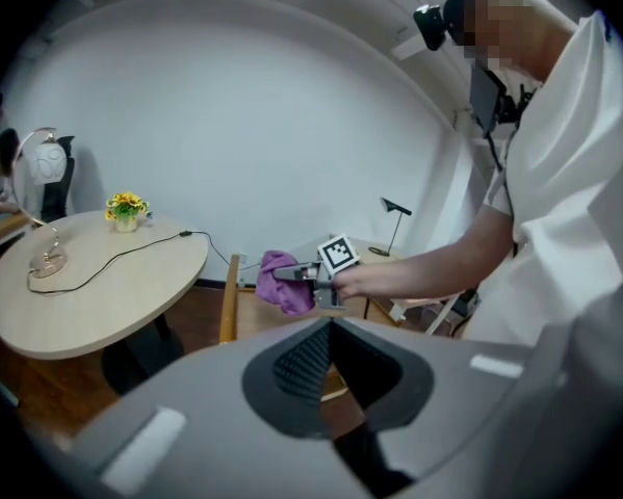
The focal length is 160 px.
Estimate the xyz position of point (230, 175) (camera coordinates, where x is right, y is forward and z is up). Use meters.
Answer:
(-0.601, 1.018, 0.537)

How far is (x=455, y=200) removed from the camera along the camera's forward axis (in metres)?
1.54

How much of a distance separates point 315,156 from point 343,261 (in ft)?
3.70

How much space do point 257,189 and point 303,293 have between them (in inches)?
40.20

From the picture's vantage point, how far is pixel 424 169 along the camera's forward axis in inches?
58.20

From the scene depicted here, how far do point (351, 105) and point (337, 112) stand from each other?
0.508 ft

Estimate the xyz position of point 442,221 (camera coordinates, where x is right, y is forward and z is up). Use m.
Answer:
(1.658, 1.608, 0.332)

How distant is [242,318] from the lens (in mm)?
448

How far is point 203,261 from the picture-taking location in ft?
1.68

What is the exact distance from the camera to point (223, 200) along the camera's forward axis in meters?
1.08

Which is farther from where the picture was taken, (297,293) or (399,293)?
(297,293)

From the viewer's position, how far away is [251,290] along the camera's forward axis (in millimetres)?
567

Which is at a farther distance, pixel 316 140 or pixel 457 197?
pixel 457 197

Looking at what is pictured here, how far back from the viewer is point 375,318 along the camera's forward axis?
622 millimetres

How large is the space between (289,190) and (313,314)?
0.97m

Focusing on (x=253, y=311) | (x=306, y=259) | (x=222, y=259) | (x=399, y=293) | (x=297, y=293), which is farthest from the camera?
(x=306, y=259)

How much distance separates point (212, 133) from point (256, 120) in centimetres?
32.6

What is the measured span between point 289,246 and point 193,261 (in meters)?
0.94

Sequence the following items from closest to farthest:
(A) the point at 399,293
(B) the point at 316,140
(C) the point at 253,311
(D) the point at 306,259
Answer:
(A) the point at 399,293
(C) the point at 253,311
(B) the point at 316,140
(D) the point at 306,259

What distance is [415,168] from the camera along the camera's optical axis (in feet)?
4.72

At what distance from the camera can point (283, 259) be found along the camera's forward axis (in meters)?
0.36

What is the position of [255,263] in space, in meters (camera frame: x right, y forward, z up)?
(-0.502, 1.373, -0.128)

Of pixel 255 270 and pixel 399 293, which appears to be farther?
pixel 255 270
